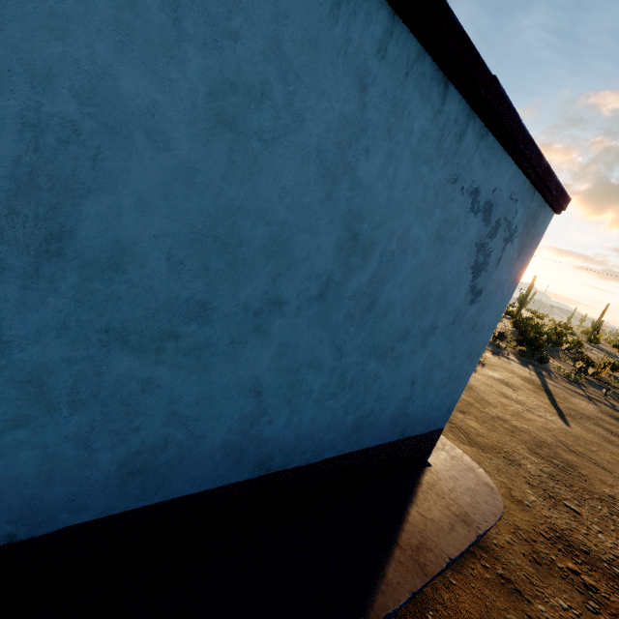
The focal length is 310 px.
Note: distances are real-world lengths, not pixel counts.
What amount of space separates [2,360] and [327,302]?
213cm

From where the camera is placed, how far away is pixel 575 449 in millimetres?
9102

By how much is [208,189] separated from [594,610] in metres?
6.70

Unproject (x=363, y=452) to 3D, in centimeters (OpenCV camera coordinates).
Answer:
(74, 197, 427)

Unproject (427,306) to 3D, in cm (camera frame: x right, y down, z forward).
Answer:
(144, -4, 377)

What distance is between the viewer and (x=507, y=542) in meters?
4.62

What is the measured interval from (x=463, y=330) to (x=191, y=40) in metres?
4.50

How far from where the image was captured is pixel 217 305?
7.14 ft

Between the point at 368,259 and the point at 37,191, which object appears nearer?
the point at 37,191

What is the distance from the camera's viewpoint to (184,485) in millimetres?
2646

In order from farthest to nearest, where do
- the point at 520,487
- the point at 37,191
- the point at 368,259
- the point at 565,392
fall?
the point at 565,392 > the point at 520,487 > the point at 368,259 > the point at 37,191

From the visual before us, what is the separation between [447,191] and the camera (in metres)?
3.13

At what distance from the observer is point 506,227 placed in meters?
4.12

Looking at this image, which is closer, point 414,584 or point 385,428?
point 414,584

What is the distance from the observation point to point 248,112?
1815 millimetres

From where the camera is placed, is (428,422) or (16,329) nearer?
(16,329)

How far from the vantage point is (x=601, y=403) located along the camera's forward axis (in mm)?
16578

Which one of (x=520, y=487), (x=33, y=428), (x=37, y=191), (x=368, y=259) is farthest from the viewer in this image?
(x=520, y=487)

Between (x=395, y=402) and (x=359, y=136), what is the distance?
3.31 metres

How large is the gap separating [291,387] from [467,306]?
9.50 feet

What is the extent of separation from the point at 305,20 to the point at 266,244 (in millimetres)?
1311

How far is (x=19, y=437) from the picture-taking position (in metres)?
1.79

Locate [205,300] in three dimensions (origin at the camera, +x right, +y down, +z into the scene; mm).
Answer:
(-710, -63, 2113)
